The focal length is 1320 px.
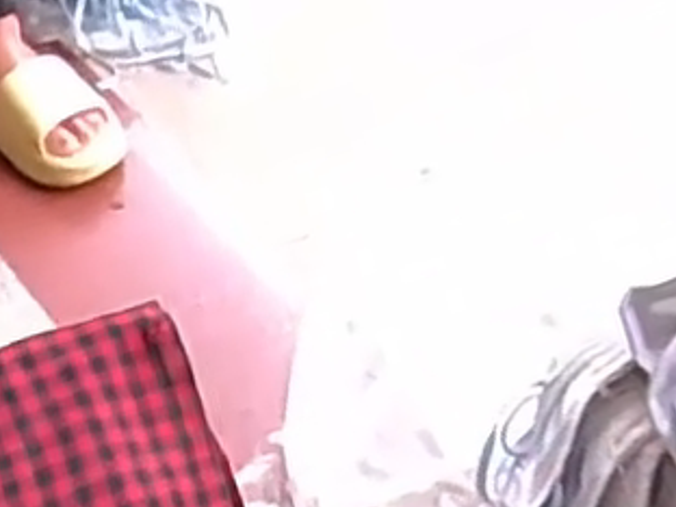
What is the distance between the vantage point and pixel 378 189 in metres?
1.300

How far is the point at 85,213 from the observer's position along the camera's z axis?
117.7cm

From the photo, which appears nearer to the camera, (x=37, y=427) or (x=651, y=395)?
(x=37, y=427)

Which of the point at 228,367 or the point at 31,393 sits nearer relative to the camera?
the point at 31,393

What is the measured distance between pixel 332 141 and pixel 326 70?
0.387 feet

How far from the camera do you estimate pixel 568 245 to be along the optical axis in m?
1.224

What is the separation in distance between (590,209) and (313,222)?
0.826ft

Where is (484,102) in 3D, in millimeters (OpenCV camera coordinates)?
(148, -155, 1382)

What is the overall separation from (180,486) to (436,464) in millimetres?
575

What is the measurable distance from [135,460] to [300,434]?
1.950 feet

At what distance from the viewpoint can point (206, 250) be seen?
1.157 meters

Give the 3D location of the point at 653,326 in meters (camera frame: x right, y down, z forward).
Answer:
(0.200, 0.046, 0.873)

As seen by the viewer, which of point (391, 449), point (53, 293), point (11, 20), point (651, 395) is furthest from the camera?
point (11, 20)

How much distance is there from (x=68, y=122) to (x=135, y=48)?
22.1 cm

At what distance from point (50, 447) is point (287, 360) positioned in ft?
2.161

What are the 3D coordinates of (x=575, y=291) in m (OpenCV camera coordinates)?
(0.209, 0.034, 1.207)

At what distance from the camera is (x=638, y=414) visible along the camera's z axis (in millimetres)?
839

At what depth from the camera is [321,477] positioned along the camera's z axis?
95.8cm

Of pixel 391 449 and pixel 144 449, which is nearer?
pixel 144 449

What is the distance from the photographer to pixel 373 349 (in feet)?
3.444

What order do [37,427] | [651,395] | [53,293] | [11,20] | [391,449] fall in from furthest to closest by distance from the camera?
[11,20] → [53,293] → [391,449] → [651,395] → [37,427]

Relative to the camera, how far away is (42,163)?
117.9 centimetres

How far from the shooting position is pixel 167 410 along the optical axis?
42.1 cm
